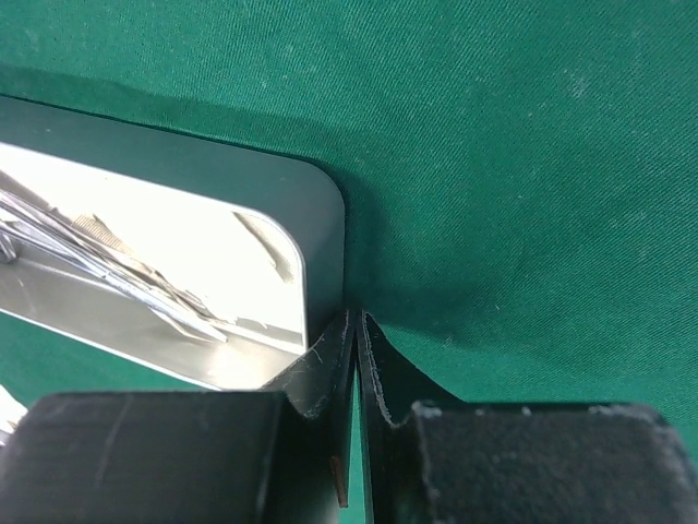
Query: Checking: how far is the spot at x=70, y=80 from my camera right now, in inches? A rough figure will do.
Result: 5 inches
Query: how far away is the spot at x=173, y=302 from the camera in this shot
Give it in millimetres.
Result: 176 millimetres
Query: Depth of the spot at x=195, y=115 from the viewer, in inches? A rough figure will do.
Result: 5 inches
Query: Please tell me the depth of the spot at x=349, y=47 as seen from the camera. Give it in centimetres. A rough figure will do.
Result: 10 centimetres
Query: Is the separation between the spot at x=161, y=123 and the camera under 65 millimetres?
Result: no
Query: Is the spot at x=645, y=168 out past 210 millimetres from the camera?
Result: no
